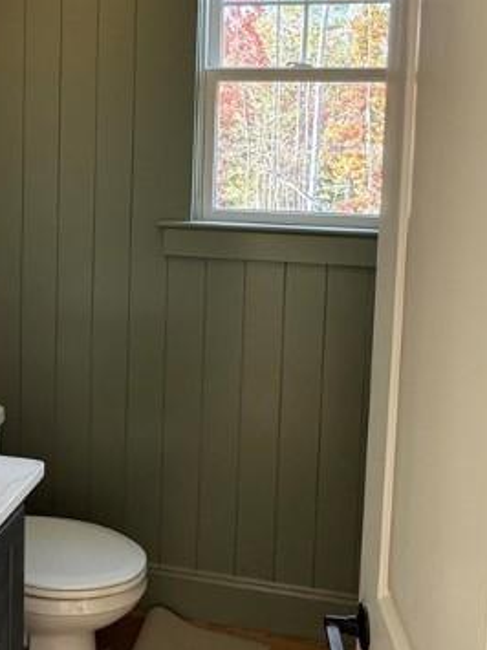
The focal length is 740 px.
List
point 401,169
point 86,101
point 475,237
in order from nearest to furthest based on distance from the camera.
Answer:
point 475,237
point 401,169
point 86,101

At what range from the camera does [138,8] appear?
2188mm

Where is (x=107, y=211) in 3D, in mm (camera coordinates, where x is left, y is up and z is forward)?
(443, 370, 2347)

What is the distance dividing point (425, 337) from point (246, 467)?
5.50 feet

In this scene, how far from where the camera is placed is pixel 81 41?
223 cm

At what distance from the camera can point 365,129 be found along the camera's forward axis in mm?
2283

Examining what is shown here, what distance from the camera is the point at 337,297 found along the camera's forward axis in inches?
90.7

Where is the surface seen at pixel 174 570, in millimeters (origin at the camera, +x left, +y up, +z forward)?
(237, -790, 2570)

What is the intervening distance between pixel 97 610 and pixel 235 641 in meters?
0.70

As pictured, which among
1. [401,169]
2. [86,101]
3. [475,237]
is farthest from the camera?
[86,101]

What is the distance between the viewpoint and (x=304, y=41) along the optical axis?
2.25m

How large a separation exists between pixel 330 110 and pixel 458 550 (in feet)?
5.83

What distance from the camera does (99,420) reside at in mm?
2494

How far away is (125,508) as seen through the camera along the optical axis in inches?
100

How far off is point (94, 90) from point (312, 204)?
0.78 m

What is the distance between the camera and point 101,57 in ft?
7.33

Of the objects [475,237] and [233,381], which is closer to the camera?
[475,237]

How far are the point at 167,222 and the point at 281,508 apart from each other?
97cm

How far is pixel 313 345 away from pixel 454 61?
1.64m

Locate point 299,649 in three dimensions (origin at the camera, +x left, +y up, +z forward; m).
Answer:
(-0.16, -0.98, 2.50)

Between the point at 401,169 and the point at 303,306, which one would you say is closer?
the point at 401,169

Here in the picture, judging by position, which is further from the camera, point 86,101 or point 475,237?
point 86,101

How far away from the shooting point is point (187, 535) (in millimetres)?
2542
